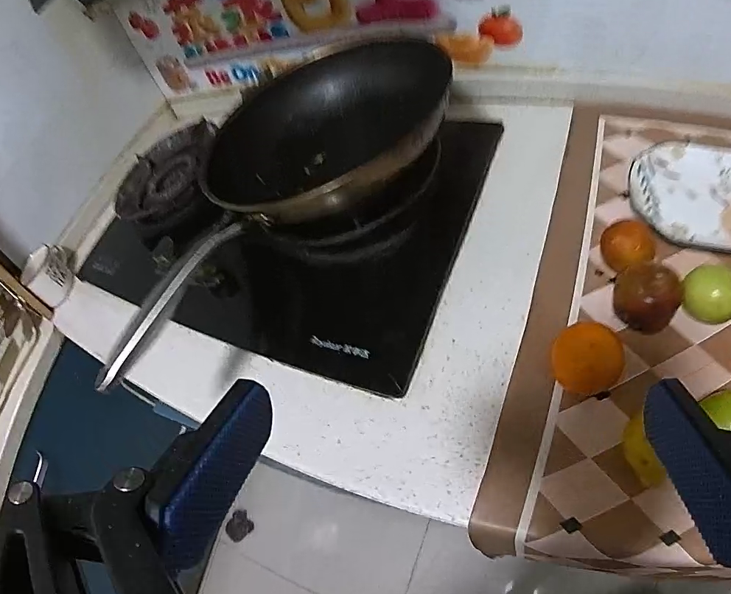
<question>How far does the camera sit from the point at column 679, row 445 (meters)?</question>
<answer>0.082 meters</answer>
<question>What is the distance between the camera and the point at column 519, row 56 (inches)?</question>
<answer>21.1 inches</answer>
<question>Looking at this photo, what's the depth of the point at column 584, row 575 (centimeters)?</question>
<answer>81.9 centimeters</answer>
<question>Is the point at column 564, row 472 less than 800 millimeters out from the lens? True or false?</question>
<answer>true</answer>
